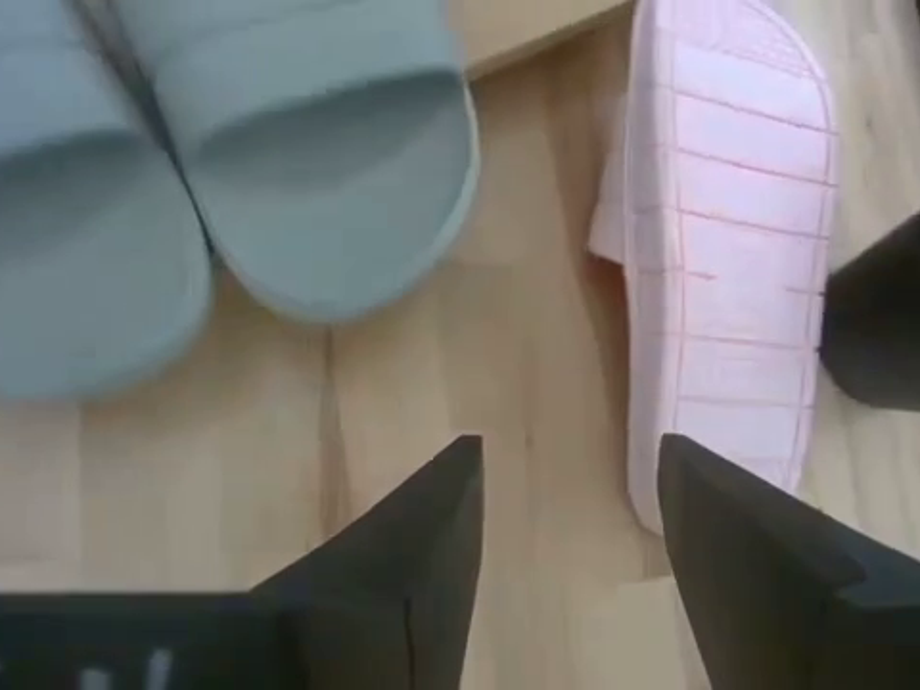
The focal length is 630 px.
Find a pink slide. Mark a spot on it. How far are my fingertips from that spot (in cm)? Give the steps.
Where the fingertips would meet: pixel (581, 457), depth ≈ 10.9 cm
Pink slide: pixel (713, 213), depth ≈ 26.1 cm
Forward = object depth - fingertip depth = 26.1 - 10.9 = 15.2 cm
Right of the fingertips ≈ 7.1 cm
Down from the fingertips ≈ -7.6 cm
Distance = √(forward² + right² + down²) = √(15.2² + 7.1² + (-7.6)²) = 18.4 cm
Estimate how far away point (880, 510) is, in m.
0.35
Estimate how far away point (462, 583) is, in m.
0.08
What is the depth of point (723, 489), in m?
0.08
